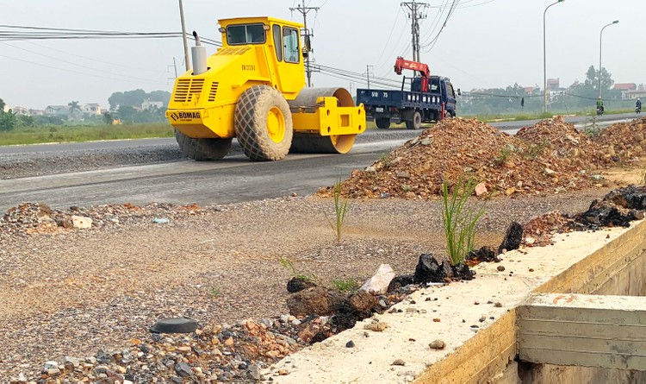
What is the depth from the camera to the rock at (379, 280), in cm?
435.5
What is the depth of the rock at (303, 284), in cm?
443.4
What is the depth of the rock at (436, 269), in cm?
426.6
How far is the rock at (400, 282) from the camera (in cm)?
434.8
